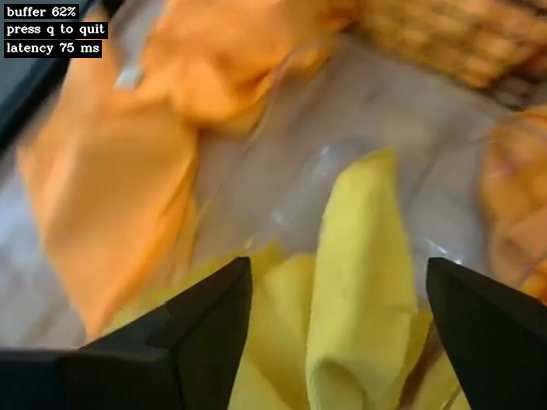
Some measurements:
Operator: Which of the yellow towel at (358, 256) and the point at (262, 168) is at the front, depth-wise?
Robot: yellow towel at (358, 256)
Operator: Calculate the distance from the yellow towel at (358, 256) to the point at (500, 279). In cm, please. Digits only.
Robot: 11.5
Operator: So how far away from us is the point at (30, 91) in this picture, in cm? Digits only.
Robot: 36.9
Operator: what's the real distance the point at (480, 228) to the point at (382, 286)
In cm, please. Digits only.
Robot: 10.8
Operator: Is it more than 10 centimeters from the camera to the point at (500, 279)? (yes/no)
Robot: Yes
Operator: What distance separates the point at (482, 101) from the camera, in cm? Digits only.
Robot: 27.5
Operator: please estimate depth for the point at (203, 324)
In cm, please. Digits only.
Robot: 7.0
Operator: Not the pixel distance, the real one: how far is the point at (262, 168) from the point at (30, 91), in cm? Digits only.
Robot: 24.0
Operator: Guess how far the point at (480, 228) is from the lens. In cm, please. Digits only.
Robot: 25.5
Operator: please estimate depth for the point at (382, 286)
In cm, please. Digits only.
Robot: 20.2
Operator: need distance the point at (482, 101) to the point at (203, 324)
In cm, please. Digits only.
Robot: 28.9
